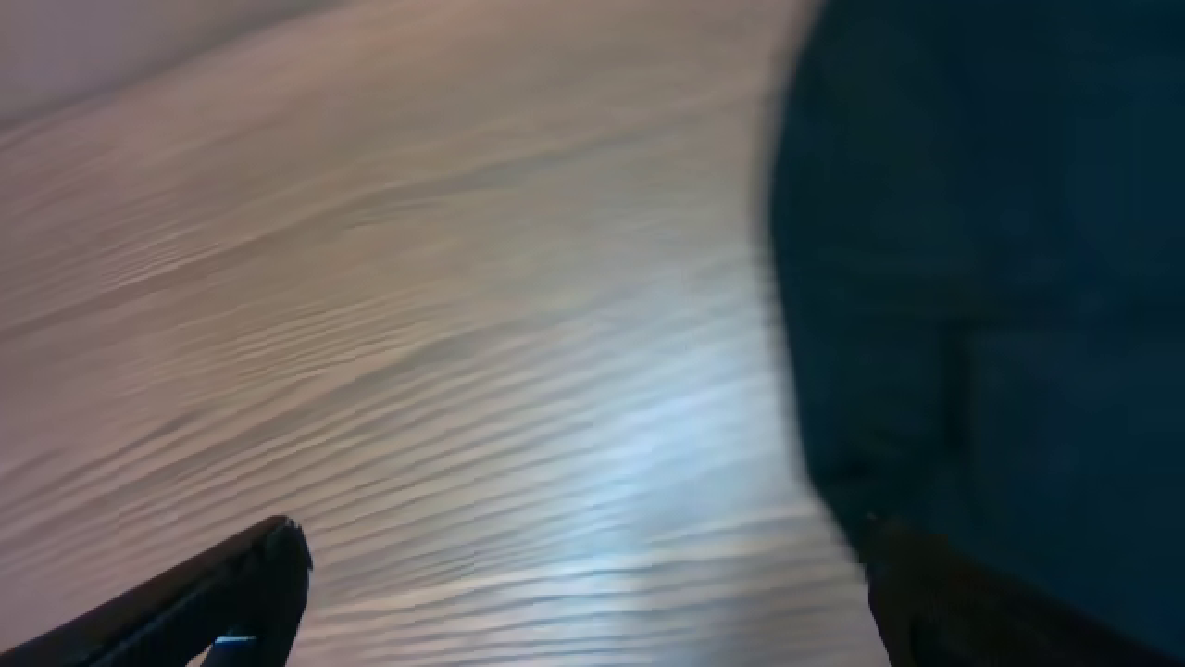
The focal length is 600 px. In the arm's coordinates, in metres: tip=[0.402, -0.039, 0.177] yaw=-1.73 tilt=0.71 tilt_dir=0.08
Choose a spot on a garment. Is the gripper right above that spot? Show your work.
Garment: pixel (976, 210)
Spot straight below the gripper: (667, 511)
Error right in the picture ≈ 0.144 m
Error up in the picture ≈ 0.136 m
Picture right, in the arm's axes = (cos(yaw), sin(yaw)) = (cos(-1.73), sin(-1.73)) = (-0.159, -0.987)
Picture up, in the arm's axes = (-sin(yaw), cos(yaw)) = (0.987, -0.159)
Move = error right × picture right + error up × picture up = 0.144 × (-0.159, -0.987) + 0.136 × (0.987, -0.159) = (0.111, -0.164) m
Target = tip + move = (0.402, -0.039) + (0.111, -0.164) = (0.513, -0.203) m
Length of the move = √(0.111² + (-0.164)²) = 0.198 m
Lined up (within 0.02 m)? 0.198 ≥ 0.02, so no
